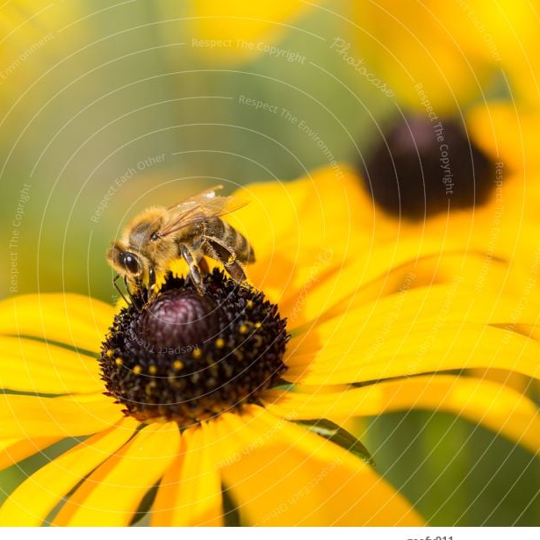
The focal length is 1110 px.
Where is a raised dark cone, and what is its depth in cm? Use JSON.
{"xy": [193, 350], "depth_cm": 10.3}
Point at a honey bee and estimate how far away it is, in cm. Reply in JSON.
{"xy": [181, 241], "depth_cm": 11.1}
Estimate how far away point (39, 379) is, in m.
0.11
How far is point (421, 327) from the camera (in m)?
0.10
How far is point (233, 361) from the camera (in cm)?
10.3
